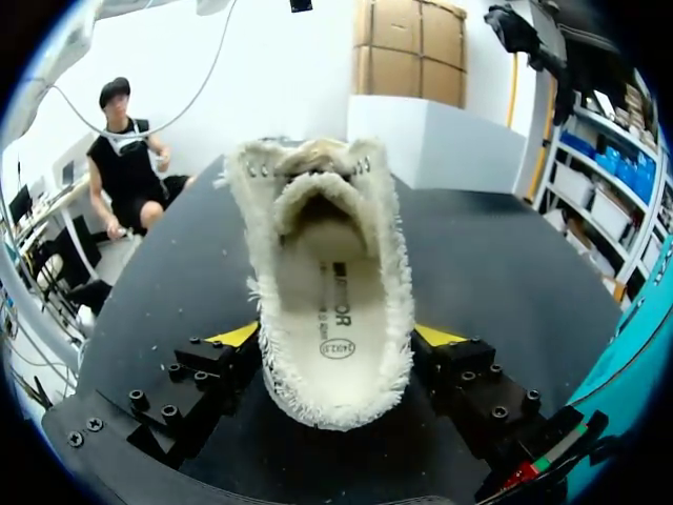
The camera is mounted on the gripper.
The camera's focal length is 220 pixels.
Estimate depth: pixel (366,128). Roughly is fine. 45cm
How much larger is the depth of pixel (442,229) than that of the insole near (334,317)? Roughly is fine. 12cm
How far does pixel (414,165) lie from the point of view of this shot? Roughly is fine. 31cm
Depth comparison between pixel (272,107) and pixel (340,270): which is farther? pixel (272,107)
